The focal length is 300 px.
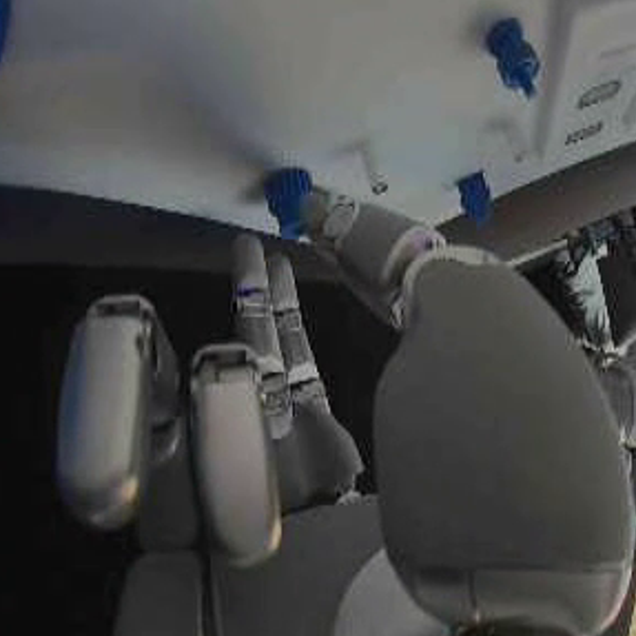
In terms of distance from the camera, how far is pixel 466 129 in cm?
12.3

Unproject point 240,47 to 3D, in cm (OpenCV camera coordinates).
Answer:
(-2.3, -5.9, 6.9)

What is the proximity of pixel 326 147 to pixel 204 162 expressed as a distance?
0.165 feet

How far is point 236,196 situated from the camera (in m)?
0.134

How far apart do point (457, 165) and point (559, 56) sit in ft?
0.279

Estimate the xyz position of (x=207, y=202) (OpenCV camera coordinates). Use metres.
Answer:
(-0.052, -0.043, 0.131)

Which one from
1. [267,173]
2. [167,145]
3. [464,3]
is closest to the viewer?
[464,3]

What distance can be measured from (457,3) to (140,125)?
0.100 meters

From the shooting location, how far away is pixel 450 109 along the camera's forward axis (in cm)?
10.9

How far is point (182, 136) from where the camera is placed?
91 millimetres

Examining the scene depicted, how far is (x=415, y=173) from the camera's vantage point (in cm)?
15.8

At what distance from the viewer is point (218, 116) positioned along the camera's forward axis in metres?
0.089

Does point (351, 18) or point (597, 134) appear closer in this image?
point (351, 18)

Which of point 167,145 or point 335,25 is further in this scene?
point 167,145

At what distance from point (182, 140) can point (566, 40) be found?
0.138 m

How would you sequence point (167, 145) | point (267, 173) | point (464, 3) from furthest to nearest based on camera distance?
point (267, 173), point (167, 145), point (464, 3)

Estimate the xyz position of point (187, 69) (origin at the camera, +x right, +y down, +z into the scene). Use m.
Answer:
(-0.038, -0.055, 0.069)

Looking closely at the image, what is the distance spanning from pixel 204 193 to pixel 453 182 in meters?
0.150

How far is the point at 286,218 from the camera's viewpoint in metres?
0.130

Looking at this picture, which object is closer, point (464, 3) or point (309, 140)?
point (464, 3)

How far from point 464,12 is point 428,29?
0.012 m

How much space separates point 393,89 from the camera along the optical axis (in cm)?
9.5

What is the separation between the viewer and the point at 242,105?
0.088 meters
